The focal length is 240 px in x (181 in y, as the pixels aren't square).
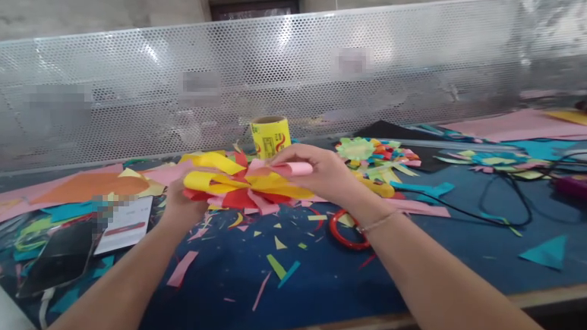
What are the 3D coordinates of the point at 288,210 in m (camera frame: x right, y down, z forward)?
(-0.013, 0.103, 0.453)

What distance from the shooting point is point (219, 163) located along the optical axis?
0.376 metres

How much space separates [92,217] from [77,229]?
0.115 feet

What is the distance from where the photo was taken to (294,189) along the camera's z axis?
345 mm

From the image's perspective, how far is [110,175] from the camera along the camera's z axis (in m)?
0.608

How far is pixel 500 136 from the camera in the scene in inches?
29.43

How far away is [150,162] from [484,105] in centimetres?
120.9

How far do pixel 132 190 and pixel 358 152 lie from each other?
544mm

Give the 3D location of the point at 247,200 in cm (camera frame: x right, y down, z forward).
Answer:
(-6.1, 6.0, 32.0)

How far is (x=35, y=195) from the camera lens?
0.518 metres

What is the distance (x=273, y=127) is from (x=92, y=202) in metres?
0.448

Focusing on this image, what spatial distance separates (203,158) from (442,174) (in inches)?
18.99

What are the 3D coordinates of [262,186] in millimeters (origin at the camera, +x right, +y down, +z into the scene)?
(-45, 39, 351)

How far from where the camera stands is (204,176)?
0.813ft

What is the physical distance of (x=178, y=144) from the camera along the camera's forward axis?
77.8 cm

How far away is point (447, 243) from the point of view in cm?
38.6

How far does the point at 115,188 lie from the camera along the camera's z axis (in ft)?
1.738
